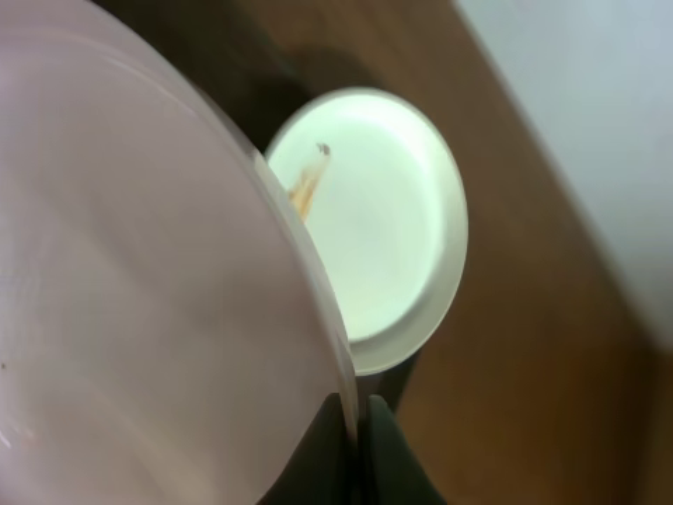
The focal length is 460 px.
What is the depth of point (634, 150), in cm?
50.1
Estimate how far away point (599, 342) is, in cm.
66.2
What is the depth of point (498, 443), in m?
0.46
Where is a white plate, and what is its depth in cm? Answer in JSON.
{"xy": [359, 155], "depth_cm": 32.1}
